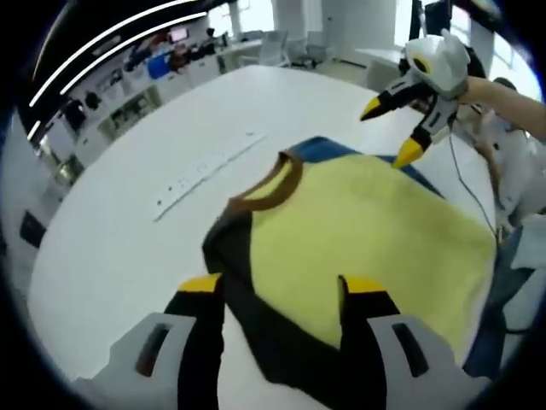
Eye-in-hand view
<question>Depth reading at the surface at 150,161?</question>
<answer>35.7 cm</answer>
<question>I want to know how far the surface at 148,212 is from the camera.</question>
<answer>26.9 cm</answer>
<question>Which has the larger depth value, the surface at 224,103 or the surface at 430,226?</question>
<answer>the surface at 224,103</answer>
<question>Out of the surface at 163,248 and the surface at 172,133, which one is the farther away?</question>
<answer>the surface at 172,133</answer>
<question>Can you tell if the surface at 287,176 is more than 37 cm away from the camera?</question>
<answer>no</answer>
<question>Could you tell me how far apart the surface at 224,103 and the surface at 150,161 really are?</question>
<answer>28.1 cm</answer>
